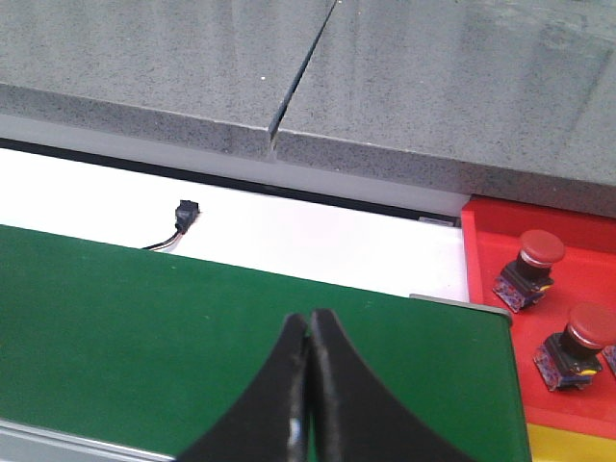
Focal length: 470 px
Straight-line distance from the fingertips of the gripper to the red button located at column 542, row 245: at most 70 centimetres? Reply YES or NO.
YES
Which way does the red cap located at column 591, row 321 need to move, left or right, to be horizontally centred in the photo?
left
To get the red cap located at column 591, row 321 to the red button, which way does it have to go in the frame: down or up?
up
